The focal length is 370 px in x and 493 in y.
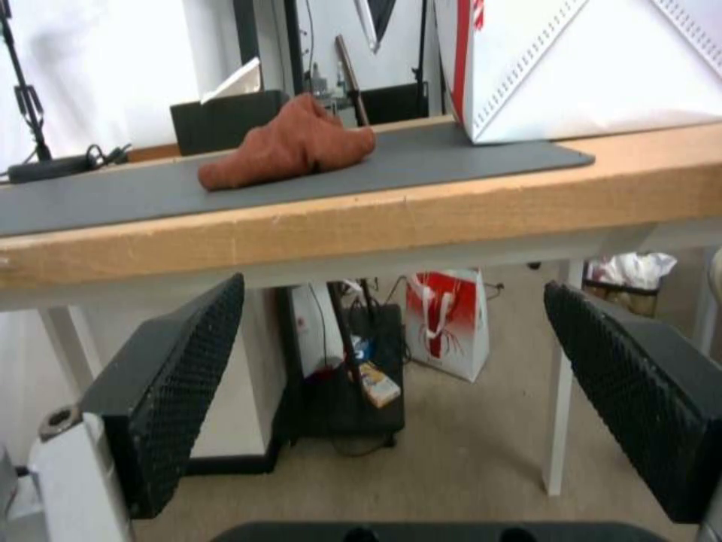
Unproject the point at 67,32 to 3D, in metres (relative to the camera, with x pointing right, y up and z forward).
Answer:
(-0.750, 0.462, 0.944)

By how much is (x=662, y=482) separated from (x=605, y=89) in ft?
1.070

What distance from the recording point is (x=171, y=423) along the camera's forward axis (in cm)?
7.8

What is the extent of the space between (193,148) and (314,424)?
27.40 inches

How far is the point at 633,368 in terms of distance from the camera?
91 mm

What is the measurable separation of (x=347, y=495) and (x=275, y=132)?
901 millimetres

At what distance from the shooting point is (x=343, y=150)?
13.23 inches

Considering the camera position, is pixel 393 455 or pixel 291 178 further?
pixel 393 455

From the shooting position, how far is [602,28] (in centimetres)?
31.4

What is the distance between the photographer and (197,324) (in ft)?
0.292

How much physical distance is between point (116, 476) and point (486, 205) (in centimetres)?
21.1

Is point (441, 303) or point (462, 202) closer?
point (462, 202)

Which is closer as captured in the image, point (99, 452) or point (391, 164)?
point (99, 452)

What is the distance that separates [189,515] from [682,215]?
1179mm

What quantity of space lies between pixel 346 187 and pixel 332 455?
998 millimetres

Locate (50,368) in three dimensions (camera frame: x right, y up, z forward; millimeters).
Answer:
(-924, -214, 1099)

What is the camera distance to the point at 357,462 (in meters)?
1.114

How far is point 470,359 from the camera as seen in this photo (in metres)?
1.333

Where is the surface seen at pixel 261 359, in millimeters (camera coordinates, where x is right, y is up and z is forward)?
(-293, -192, 1091)

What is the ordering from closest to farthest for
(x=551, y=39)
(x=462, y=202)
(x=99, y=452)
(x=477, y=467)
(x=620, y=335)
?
(x=99, y=452) < (x=620, y=335) < (x=462, y=202) < (x=551, y=39) < (x=477, y=467)

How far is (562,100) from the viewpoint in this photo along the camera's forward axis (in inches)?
13.15

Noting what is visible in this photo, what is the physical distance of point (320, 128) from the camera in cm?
32.6

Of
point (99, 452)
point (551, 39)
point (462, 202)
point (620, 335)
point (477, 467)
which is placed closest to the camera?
point (99, 452)
